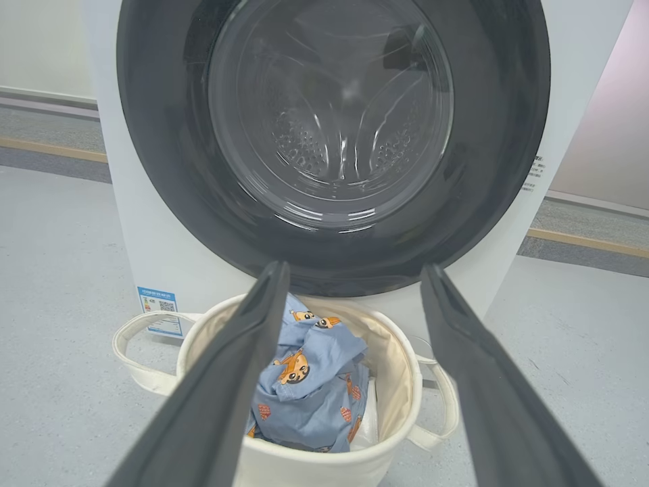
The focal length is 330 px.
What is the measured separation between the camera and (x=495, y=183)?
0.385m

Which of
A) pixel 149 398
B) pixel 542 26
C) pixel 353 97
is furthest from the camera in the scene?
pixel 149 398

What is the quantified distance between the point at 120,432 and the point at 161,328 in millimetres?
184

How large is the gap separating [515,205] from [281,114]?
0.343m

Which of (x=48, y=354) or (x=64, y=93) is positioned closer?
(x=48, y=354)

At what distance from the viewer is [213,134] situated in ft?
1.529

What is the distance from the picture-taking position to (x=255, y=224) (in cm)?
48.9

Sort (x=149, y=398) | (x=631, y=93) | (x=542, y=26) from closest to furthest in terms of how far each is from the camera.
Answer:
(x=542, y=26) < (x=149, y=398) < (x=631, y=93)

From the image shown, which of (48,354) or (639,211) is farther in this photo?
(639,211)

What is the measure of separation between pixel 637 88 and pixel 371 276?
139.7 centimetres

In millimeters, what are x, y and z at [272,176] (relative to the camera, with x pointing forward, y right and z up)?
(511, -76, 99)

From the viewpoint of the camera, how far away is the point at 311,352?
44.0 cm

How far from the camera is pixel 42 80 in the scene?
1433mm

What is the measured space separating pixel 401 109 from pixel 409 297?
0.975 feet

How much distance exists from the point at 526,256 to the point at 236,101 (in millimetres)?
1142

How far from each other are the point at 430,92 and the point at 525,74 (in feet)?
0.339

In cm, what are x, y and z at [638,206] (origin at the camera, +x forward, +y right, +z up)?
(131.1, 140.6, 16.4)

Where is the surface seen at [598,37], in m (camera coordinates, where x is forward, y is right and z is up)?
(0.315, 0.296, 0.225)

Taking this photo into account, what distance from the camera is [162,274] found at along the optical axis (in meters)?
0.616

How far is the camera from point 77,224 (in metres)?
1.119

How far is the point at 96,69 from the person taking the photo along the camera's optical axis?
0.433 meters

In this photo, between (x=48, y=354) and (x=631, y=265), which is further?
(x=631, y=265)

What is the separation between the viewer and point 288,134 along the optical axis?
0.475m
